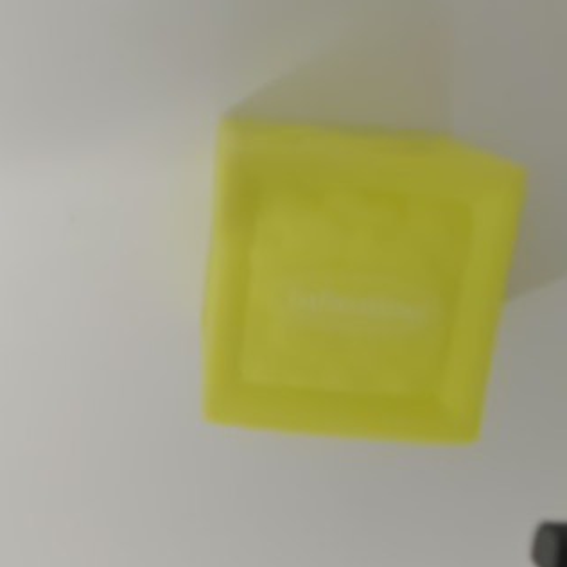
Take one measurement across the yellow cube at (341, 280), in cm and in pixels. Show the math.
Physical size ≈ 5.3 cm
Edges: (208, 269), (503, 294)
Apparent size = √((503 - 208)² + (294 - 269)²) = 296 px
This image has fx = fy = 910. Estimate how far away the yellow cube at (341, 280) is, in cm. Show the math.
Distance = focal length · physical size / apparent size = 910 · 5.3 / 296 = 16.3 cm
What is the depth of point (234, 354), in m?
0.170
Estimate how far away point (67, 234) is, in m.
0.217
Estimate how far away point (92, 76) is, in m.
0.206
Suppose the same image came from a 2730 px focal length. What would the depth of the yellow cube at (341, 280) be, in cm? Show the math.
Distance = focal length · physical size / apparent size = 2730 · 5.3 / 296 = 48.9 cm
